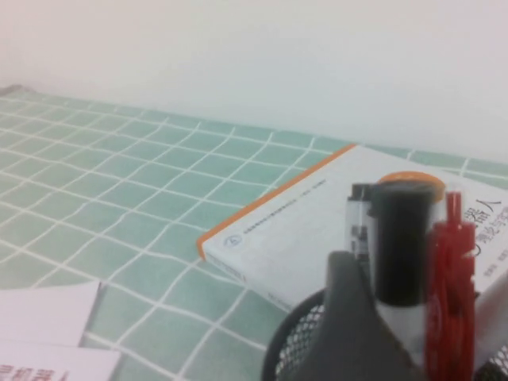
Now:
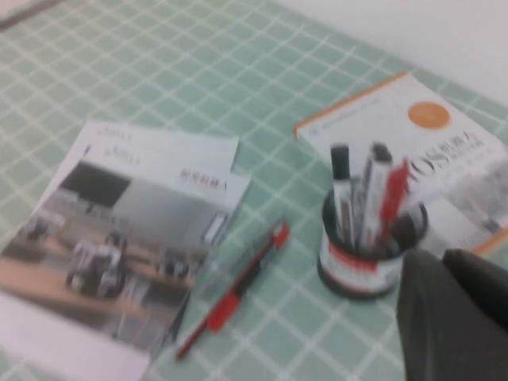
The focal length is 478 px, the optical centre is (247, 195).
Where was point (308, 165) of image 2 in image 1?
[233, 305]
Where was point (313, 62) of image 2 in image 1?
[219, 158]
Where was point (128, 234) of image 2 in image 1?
out of view
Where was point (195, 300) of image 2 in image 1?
out of view
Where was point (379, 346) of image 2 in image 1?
out of view
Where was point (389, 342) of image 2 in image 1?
out of view
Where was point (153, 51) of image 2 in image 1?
out of view
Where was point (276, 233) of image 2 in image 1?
out of view
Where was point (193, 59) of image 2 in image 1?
[38, 185]
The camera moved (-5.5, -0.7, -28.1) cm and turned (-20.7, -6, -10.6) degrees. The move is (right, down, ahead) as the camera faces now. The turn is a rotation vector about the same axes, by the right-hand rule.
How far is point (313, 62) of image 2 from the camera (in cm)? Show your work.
Match in image 1: (219, 158)
Lens distortion: small
Corrected for the turn = (219, 158) rotated by (20.7, 6, 10.6) degrees = (294, -29)
Shift in y = -29 - 62 = -91 px
Pixels from centre = -29 - 195 = -224 px
Depth = (focal length * move down - pixels from centre * move ahead) / shift = (478 * (-0.7) - (-224) * (-28.1)) / (-91) = (-334.6 - 6294.4) / (-91) = -6629 / (-91) = 72.8 cm
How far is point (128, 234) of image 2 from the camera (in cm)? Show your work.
Match in image 1: out of view, so can't triangulate
Estimated depth ~ 54.6 cm
